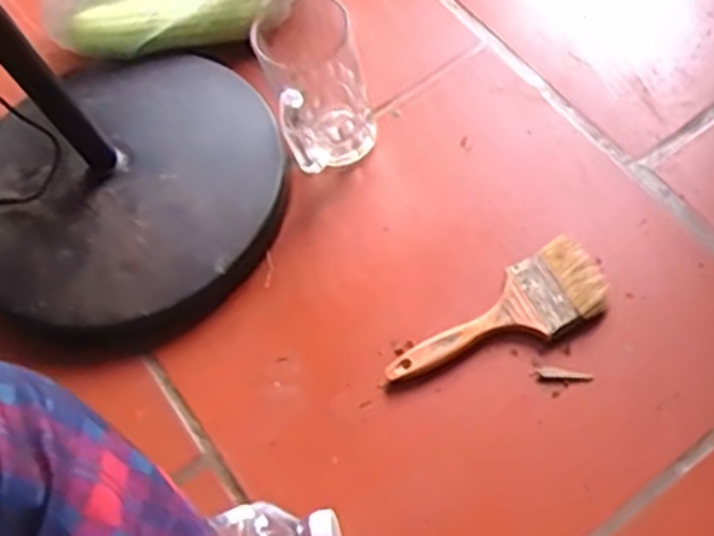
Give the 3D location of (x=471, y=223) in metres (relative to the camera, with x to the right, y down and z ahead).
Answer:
(0.095, -0.037, 0.669)

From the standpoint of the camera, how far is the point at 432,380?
610mm

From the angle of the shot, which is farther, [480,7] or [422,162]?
[480,7]

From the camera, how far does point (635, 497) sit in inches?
21.12

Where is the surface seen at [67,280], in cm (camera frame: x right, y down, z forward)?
(-22.2, 1.1, 69.0)

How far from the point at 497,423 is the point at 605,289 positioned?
0.132m

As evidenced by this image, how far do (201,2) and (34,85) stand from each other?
205mm

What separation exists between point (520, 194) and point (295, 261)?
0.192 meters

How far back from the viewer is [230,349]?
65.8 cm

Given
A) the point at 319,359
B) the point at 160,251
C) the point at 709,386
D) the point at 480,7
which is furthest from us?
the point at 480,7

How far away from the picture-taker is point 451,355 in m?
0.611

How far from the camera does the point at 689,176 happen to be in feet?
2.146

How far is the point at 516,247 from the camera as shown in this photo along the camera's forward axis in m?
0.646

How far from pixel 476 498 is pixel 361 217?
248mm

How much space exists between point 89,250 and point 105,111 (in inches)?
5.42

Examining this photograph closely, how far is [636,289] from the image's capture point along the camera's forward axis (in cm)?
61.1

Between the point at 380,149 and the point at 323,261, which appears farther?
the point at 380,149

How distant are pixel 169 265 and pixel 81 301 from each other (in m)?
0.069

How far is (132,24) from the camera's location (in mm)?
766

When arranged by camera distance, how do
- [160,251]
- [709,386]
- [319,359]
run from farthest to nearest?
[160,251]
[319,359]
[709,386]

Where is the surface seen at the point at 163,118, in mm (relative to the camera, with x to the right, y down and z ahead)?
(-162, -128, 757)

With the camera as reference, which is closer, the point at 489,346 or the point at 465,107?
the point at 489,346

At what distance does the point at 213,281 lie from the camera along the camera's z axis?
0.667 meters
